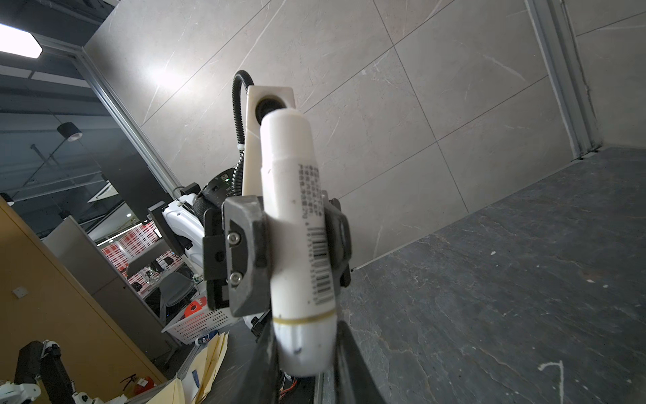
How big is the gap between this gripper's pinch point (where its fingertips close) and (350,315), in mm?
472

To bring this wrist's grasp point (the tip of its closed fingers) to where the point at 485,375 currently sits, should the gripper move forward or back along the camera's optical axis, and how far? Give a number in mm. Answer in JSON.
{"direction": "forward", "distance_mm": 197}

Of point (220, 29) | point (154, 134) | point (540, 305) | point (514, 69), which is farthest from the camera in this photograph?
point (154, 134)

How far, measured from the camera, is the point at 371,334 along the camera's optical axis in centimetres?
44.2

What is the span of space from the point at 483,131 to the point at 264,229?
0.716 meters

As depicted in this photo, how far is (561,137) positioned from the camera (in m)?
0.565

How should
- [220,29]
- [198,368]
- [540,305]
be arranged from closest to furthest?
[540,305], [220,29], [198,368]

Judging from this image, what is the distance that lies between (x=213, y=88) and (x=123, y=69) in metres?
0.294

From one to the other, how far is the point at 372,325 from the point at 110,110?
3.079 feet

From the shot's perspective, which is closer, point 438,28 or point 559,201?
point 559,201

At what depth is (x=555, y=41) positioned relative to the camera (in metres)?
0.502

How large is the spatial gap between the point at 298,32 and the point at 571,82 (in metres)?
0.646

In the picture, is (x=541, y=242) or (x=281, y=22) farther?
(x=281, y=22)

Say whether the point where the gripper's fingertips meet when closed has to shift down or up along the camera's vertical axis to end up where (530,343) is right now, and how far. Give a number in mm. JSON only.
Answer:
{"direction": "down", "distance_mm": 120}

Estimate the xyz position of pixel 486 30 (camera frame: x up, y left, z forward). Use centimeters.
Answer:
(37.6, -41.6, 53.0)

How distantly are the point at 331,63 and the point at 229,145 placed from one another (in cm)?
36.9

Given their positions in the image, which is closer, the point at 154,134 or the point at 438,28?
the point at 438,28

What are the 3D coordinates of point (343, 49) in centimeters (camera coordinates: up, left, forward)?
(36.8, -8.8, 58.4)

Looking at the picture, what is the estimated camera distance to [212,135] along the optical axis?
0.703 meters

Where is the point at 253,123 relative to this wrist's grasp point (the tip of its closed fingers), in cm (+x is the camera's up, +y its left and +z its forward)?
(10.0, 3.6, 5.7)

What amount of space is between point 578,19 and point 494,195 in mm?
371

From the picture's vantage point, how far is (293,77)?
620 millimetres

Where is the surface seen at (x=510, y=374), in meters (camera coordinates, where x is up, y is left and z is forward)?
(-0.198, -0.248, 0.278)

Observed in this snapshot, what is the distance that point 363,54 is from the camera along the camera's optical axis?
58.0 centimetres

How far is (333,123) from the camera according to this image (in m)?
0.639

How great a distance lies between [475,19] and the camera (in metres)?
0.528

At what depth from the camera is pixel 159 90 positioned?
0.690 meters
